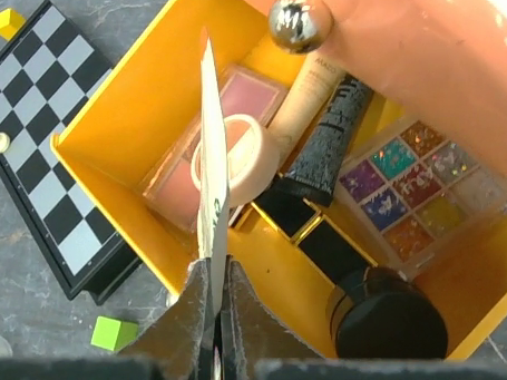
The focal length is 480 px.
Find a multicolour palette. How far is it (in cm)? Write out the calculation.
Location: (419, 192)
Endpoints: (382, 132), (459, 232)
Size in the image = sqrt((459 - 382)^2 + (232 - 132)^2) = 126 px
Physical size ≈ 6.5 cm
Distance from the camera = focal length * physical size / size in the image = 480 * 6.5 / 126 = 24.8 cm
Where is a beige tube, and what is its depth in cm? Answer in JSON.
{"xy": [320, 75], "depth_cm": 27.1}
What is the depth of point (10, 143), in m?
0.494
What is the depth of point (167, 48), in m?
0.269
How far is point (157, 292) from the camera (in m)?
0.412
